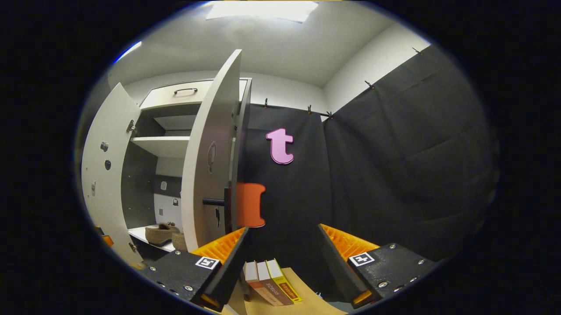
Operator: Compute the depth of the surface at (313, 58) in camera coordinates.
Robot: 130.1 centimetres.
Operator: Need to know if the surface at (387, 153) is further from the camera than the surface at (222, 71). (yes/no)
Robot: Yes.
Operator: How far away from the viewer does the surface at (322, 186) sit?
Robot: 85.8 centimetres.
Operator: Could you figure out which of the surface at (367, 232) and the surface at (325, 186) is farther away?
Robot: The surface at (325, 186).
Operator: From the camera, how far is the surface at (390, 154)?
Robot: 50.7 centimetres.
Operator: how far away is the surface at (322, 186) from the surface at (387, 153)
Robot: 47.0 centimetres.
